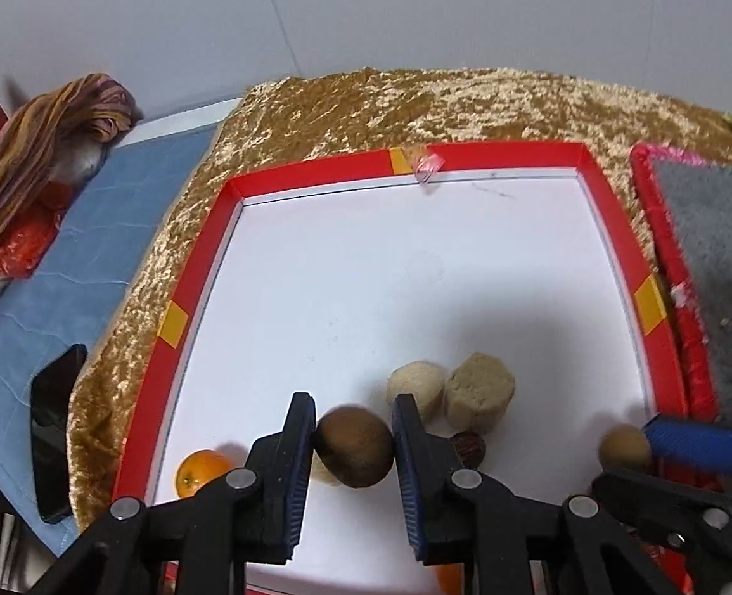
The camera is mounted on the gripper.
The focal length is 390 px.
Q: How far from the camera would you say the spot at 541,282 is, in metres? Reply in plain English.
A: Along the camera's viewing axis, the spot at 541,282 is 0.197 metres out.
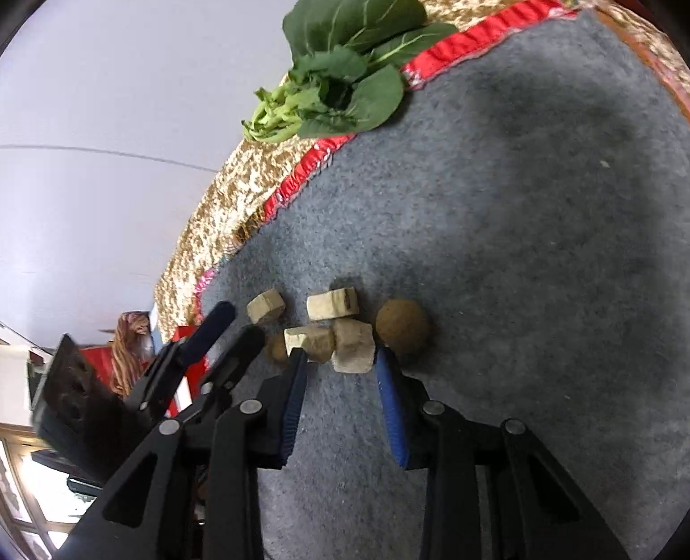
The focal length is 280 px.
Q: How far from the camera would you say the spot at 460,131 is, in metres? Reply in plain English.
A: Along the camera's viewing axis, the spot at 460,131 is 0.092 metres out.
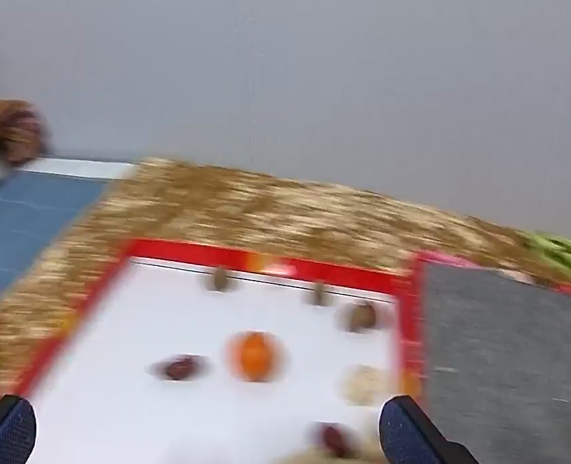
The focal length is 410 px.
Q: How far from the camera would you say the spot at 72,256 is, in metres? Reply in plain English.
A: Along the camera's viewing axis, the spot at 72,256 is 0.421 metres out.
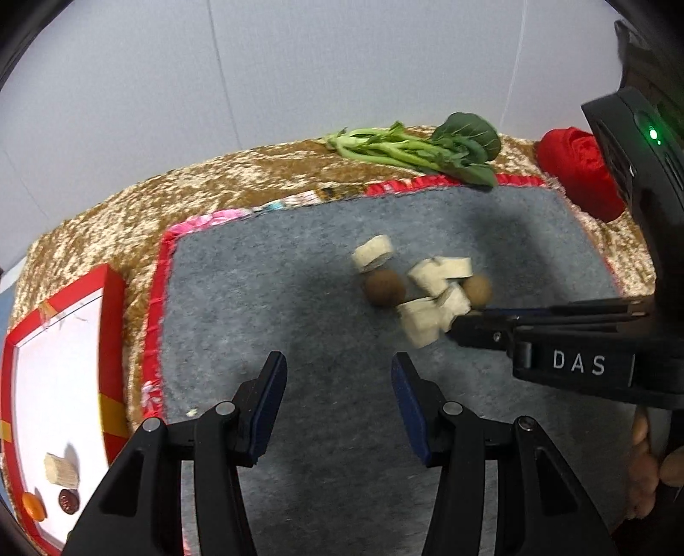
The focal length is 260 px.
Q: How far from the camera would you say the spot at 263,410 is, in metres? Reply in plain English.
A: Along the camera's viewing axis, the spot at 263,410 is 0.079 metres out.
